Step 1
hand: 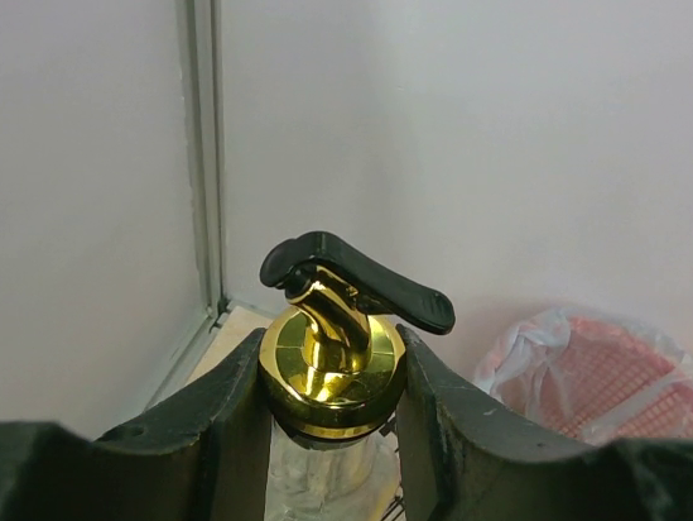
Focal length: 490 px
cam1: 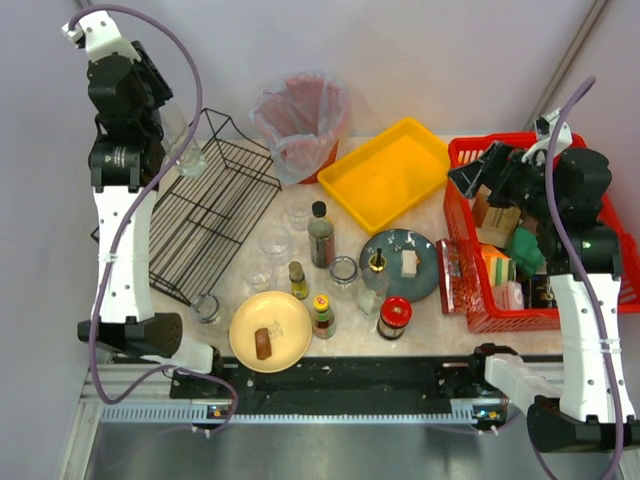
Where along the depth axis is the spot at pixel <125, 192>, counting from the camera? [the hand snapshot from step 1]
about 0.47 meters
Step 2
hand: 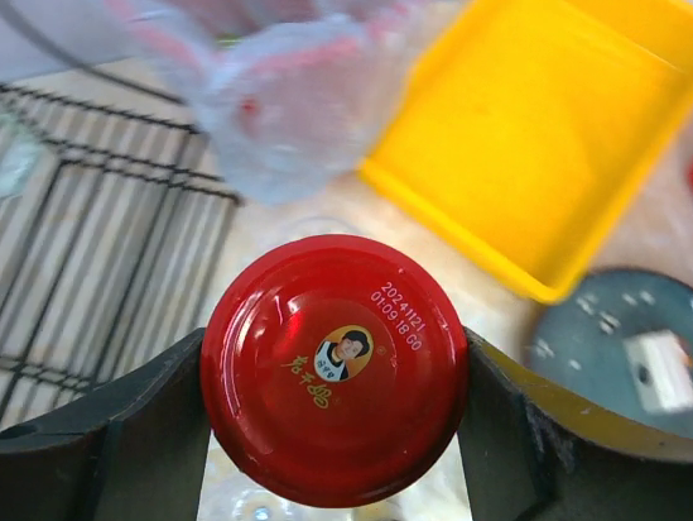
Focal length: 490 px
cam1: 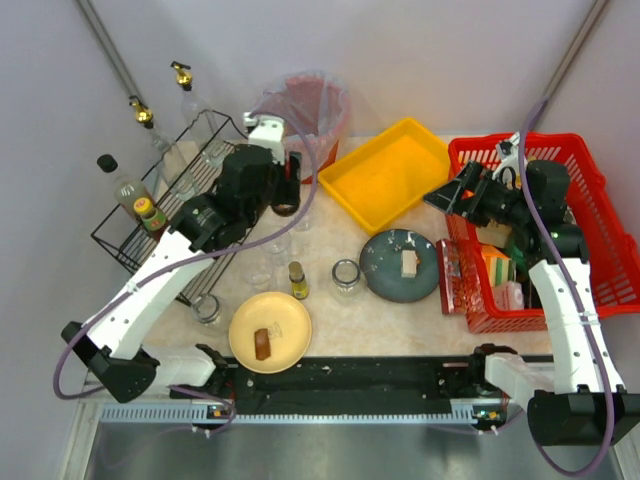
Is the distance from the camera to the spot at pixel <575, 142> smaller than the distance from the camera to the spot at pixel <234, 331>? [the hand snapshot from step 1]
yes
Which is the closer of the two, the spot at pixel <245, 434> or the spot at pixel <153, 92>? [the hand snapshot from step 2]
the spot at pixel <245, 434>
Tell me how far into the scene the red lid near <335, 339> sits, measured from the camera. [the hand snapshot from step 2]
about 0.12 meters
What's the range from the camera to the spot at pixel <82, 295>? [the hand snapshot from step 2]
about 0.48 meters
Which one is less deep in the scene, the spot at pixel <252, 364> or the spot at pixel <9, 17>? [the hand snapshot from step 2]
the spot at pixel <252, 364>
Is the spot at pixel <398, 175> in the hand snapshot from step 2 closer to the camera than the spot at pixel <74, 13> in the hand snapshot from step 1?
no
